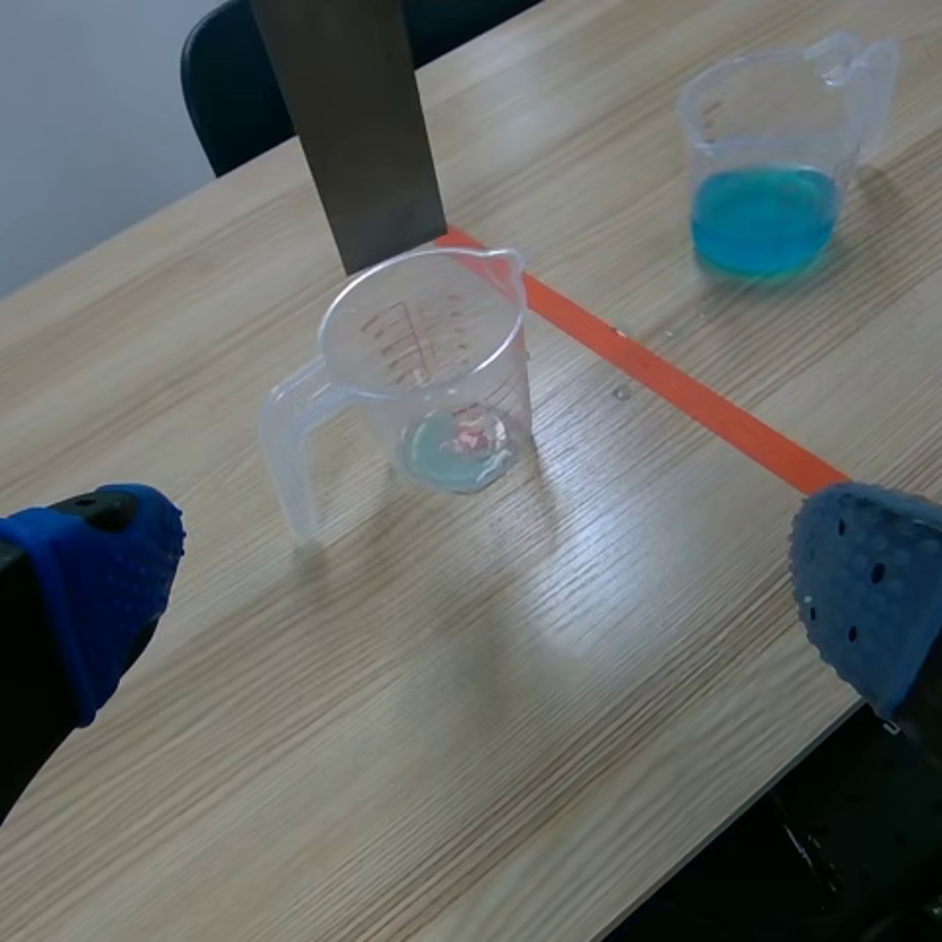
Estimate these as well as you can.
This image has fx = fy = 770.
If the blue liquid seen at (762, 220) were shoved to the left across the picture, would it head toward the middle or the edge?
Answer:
the middle
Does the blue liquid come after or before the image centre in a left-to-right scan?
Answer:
after
